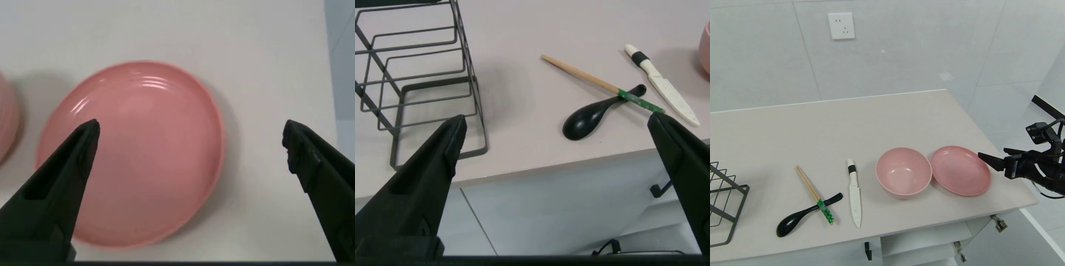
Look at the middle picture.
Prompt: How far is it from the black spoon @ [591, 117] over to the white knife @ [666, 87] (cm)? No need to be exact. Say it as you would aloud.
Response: sixteen centimetres

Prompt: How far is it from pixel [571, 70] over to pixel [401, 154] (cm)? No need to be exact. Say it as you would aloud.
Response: twenty-nine centimetres

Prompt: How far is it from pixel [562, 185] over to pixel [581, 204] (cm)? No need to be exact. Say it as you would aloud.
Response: eleven centimetres

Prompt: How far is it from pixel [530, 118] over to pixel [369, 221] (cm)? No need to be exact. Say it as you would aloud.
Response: twenty-nine centimetres

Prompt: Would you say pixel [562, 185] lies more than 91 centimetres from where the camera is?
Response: no

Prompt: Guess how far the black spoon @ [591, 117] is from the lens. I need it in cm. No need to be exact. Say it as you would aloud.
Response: thirty-two centimetres

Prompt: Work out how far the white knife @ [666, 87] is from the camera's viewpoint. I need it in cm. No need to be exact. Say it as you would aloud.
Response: thirty-eight centimetres

